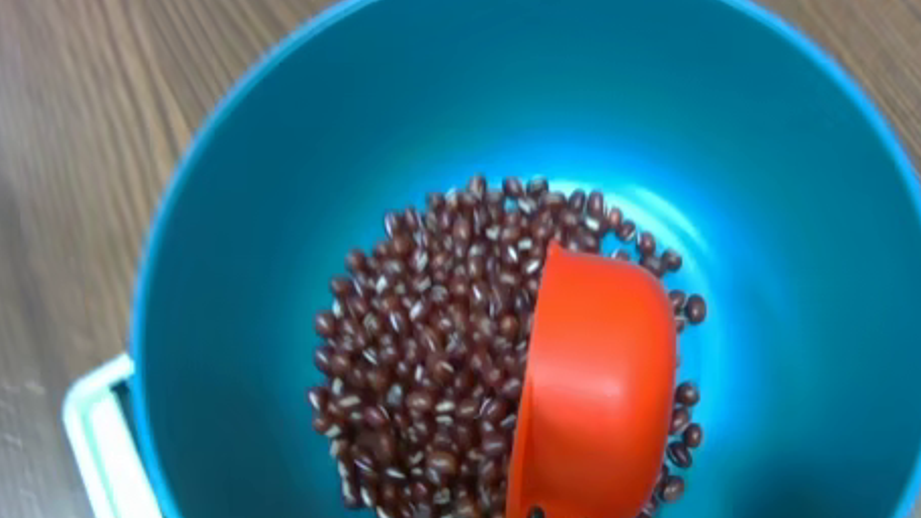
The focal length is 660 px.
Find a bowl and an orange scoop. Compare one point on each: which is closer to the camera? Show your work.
Bowl: at (662, 100), depth ≈ 17.7 cm
Orange scoop: at (604, 338), depth ≈ 12.2 cm
Comparison: 12.2 < 17.7
Answer: orange scoop
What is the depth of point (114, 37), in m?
0.281
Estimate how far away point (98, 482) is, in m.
0.218
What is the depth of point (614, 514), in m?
0.131
